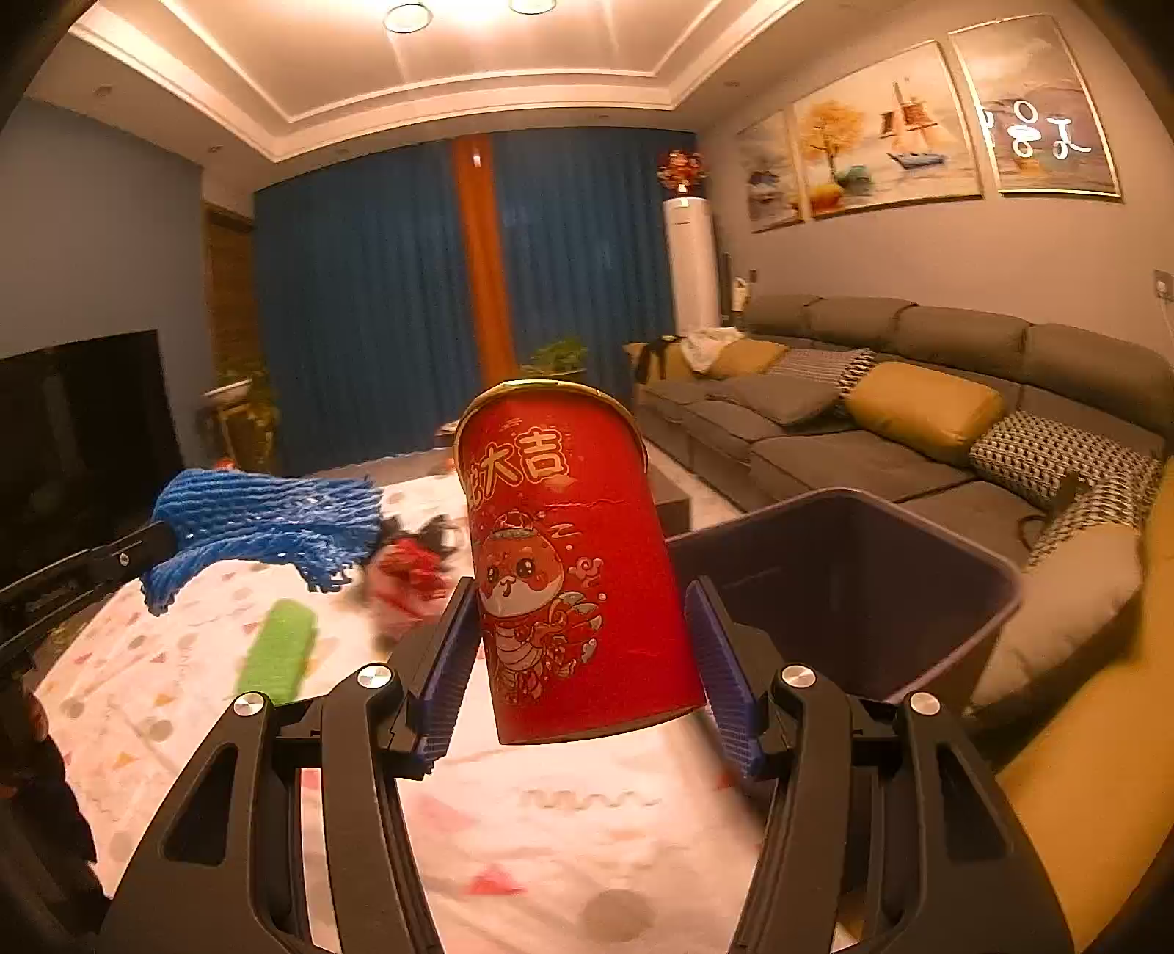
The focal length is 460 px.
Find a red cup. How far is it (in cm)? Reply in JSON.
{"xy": [573, 566], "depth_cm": 9.2}
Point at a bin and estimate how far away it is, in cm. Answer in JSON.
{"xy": [881, 588], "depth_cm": 33.2}
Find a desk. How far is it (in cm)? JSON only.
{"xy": [551, 830], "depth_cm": 18.6}
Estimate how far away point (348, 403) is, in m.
3.111
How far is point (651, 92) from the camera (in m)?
2.407
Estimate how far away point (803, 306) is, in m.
2.200
